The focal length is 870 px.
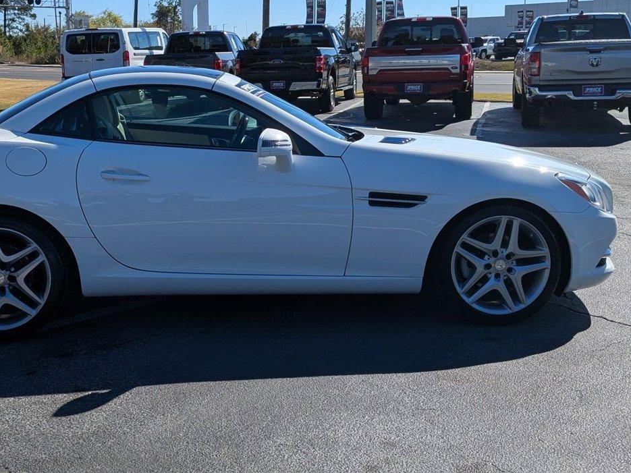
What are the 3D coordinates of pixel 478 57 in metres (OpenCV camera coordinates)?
(11.34, -12.51, 61.62)

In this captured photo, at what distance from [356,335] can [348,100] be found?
58.6ft

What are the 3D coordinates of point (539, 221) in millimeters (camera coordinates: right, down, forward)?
(1250, -89, 5059)

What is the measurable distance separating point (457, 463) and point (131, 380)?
1625 mm

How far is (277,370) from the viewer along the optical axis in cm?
445

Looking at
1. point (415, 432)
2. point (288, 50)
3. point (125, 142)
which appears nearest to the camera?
point (415, 432)

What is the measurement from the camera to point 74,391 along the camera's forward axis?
13.7ft

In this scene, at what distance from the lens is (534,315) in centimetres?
529

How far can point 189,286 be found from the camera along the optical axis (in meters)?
4.84

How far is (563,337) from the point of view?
504cm

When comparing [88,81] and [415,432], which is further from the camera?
[88,81]

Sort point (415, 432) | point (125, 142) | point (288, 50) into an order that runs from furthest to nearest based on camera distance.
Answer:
point (288, 50) → point (125, 142) → point (415, 432)

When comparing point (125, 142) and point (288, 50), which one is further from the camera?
point (288, 50)

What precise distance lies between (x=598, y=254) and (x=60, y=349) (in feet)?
10.1

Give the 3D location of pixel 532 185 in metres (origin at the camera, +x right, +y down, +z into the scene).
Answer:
(1.20, -0.29, 5.00)

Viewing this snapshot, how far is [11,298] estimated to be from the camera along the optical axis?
185 inches

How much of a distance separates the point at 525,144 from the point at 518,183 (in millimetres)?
8305

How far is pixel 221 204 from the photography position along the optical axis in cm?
474

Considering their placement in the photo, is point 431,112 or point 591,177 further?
point 431,112

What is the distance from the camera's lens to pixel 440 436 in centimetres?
381

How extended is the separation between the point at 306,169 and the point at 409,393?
1.34 metres

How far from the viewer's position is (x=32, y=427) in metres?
3.79

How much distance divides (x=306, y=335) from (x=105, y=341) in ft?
3.68
